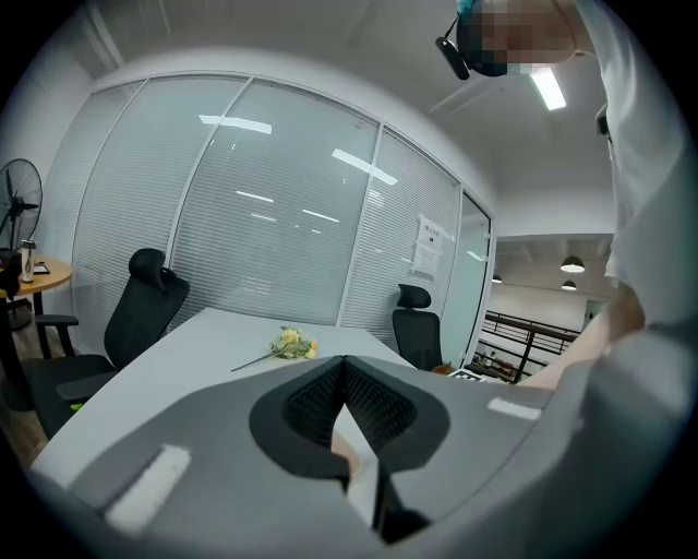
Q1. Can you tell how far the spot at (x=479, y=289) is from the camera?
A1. I'd say 194.0 centimetres.

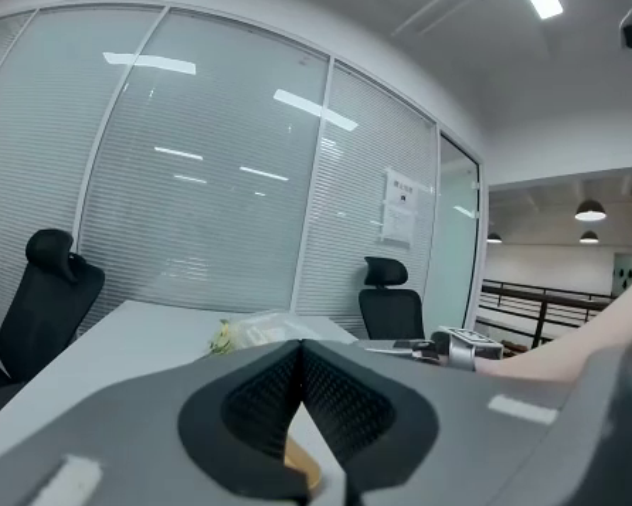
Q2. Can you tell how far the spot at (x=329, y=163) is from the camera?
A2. I'd say 117.9 centimetres.

